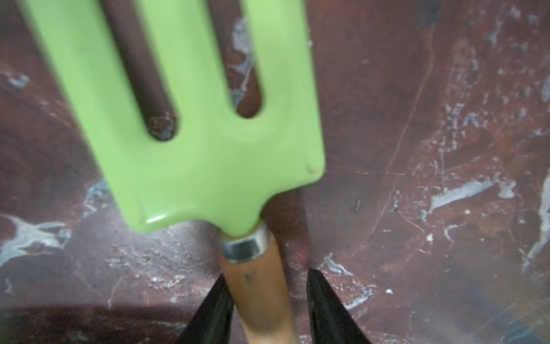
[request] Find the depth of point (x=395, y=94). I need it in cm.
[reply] Depth: 7.3 centimetres.
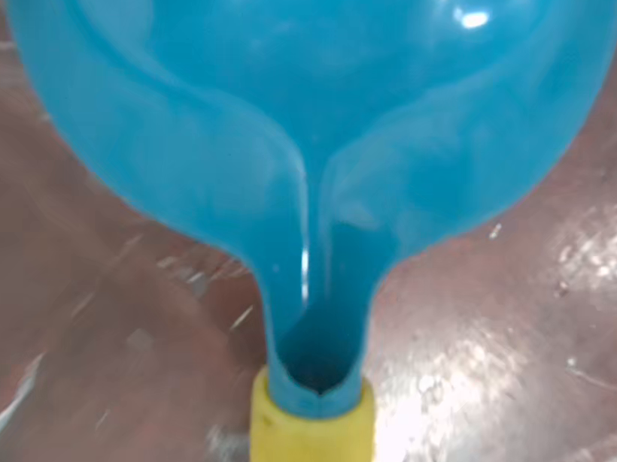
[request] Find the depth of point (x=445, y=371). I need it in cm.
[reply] Depth: 12.4 centimetres.
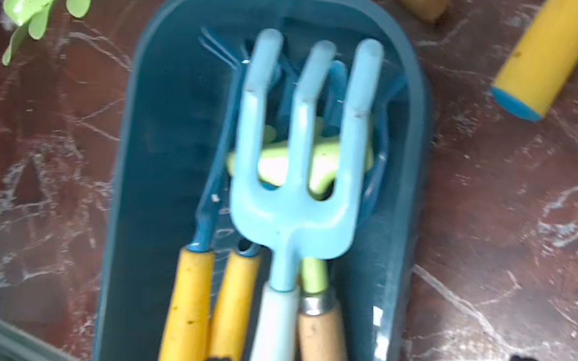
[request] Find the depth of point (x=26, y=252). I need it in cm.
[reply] Depth: 42.9 centimetres.
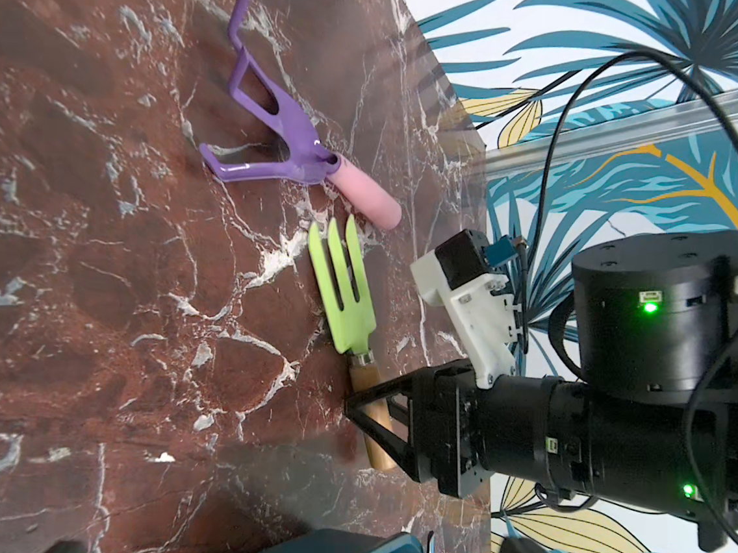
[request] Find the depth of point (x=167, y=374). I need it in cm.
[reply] Depth: 18.8 centimetres.
